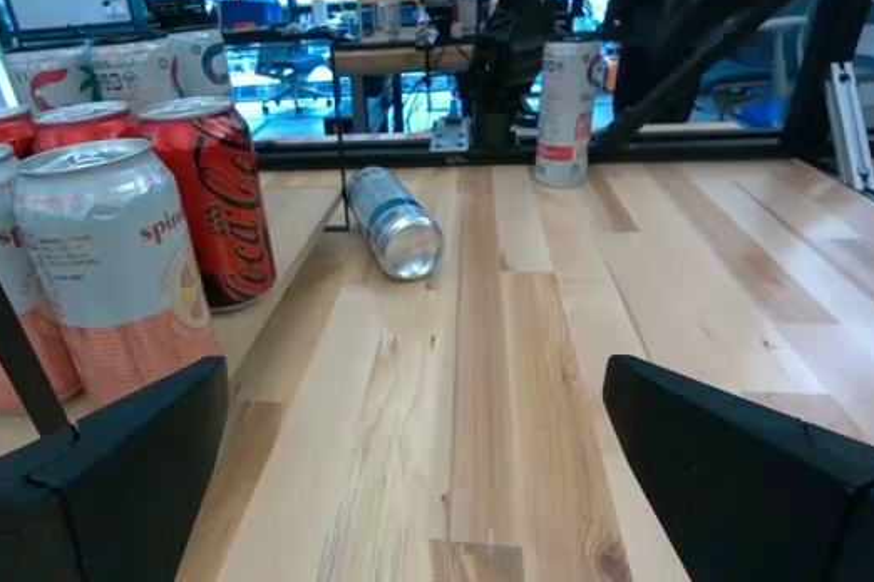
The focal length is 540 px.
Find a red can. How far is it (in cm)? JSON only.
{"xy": [84, 122], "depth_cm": 29.6}
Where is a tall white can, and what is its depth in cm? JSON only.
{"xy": [571, 81], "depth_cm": 58.9}
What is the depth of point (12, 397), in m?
0.266
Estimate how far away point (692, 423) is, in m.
0.082
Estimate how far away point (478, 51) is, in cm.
65.0
